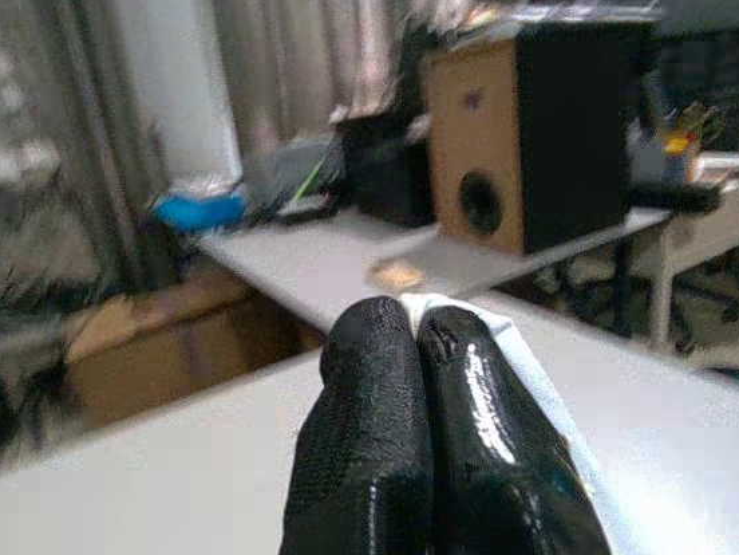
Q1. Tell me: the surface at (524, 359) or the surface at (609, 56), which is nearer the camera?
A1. surface at (524, 359)

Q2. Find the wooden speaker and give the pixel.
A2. (528, 130)

